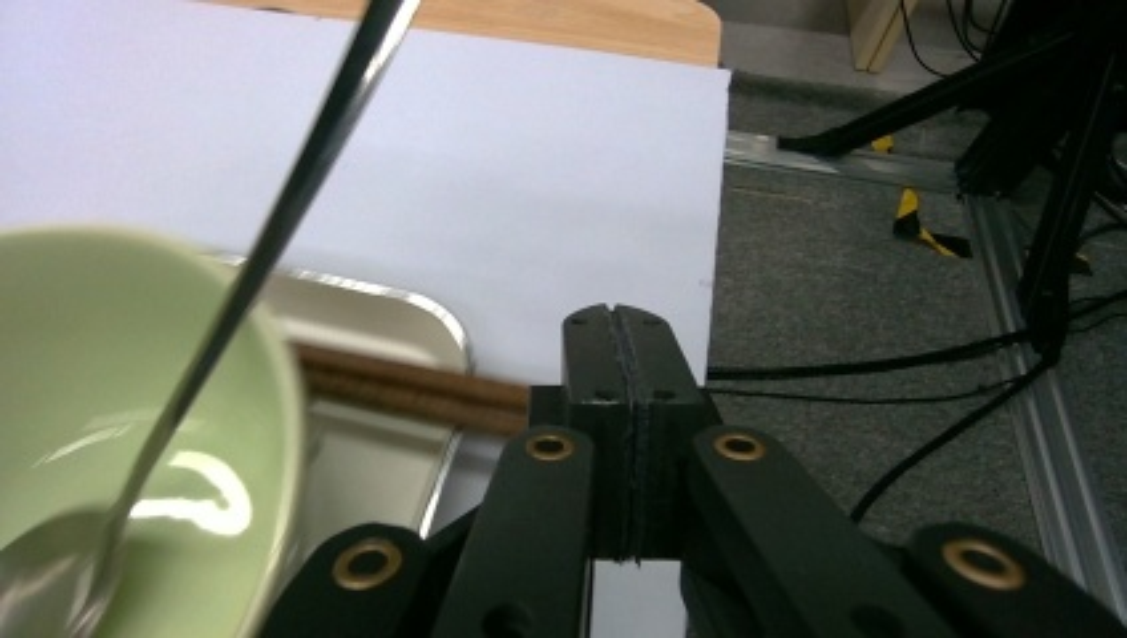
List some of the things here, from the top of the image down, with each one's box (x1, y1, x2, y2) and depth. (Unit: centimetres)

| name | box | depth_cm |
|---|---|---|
| metal spoon | [0, 0, 420, 638] | 11.8 |
| light green bowl | [0, 226, 306, 638] | 12.8 |
| silver metal tray | [263, 271, 470, 556] | 15.8 |
| brown wooden chopstick | [292, 343, 529, 436] | 14.8 |

